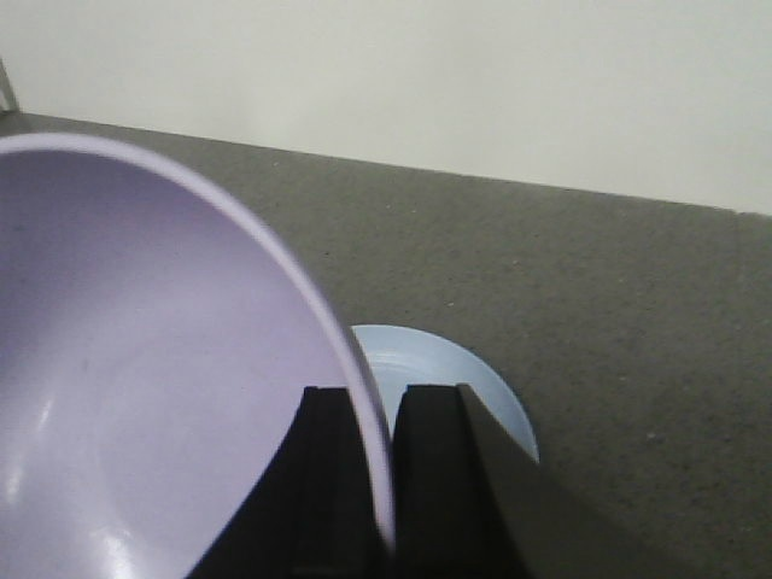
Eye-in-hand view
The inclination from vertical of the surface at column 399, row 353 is 59°.
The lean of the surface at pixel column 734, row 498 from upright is 90°.
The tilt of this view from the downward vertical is 49°.
